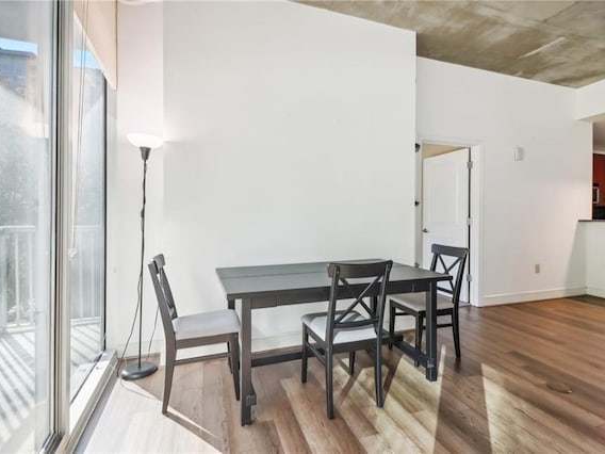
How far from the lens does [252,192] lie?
291 centimetres

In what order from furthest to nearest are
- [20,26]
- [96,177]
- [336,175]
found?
[336,175]
[96,177]
[20,26]

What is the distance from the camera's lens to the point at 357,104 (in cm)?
322

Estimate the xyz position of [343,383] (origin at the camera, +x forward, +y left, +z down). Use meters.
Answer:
(2.33, -0.29, 1.11)

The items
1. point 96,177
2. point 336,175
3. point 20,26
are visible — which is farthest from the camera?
point 336,175

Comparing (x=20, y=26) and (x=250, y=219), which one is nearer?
(x=20, y=26)

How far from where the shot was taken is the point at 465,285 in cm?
440

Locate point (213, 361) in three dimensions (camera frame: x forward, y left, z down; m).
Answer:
(2.75, 0.73, 1.11)

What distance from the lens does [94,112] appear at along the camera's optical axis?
8.08ft

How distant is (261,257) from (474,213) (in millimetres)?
2964

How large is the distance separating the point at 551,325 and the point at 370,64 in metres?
3.38

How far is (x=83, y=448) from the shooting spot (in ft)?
5.74

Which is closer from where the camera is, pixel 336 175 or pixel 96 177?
pixel 96 177

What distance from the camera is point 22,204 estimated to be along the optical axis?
1.38 metres

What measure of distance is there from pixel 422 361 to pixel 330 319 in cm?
95

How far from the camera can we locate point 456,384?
7.51 feet

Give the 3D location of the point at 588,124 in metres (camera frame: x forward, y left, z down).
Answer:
(4.76, -4.28, -1.54)

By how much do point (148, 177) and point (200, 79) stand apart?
0.92m

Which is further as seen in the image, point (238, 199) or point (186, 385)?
point (238, 199)

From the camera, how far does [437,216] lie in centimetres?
472

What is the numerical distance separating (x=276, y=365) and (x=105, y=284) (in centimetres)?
153

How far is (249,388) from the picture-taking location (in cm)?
191

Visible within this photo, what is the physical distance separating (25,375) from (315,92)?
281cm
